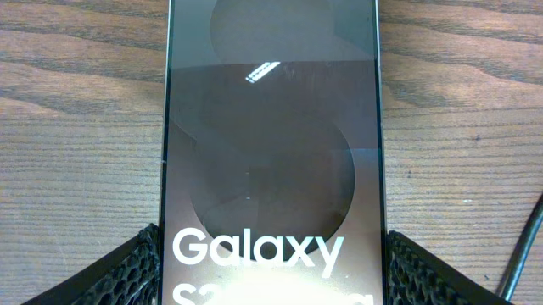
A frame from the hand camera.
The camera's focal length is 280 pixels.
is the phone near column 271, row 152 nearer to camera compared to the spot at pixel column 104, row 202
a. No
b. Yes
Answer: b. Yes
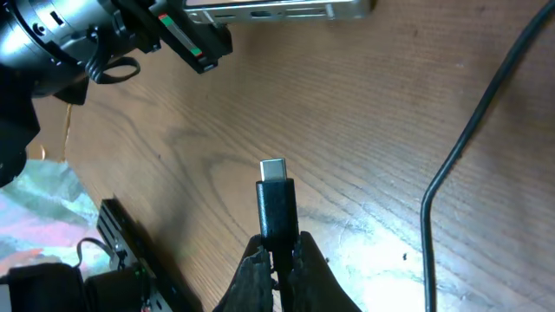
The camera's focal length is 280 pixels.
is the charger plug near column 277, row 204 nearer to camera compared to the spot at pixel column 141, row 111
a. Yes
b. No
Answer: a. Yes
